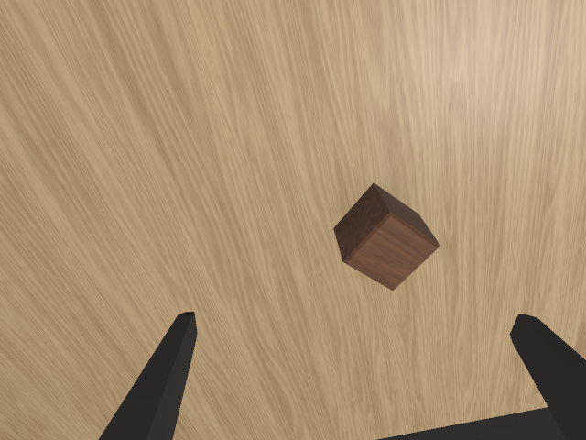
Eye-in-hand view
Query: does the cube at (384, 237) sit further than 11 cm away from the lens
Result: yep
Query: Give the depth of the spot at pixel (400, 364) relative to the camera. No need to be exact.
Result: The depth is 31 cm.
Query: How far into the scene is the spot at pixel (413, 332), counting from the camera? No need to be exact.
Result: Around 29 cm.
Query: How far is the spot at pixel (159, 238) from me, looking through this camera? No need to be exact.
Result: 23 cm.
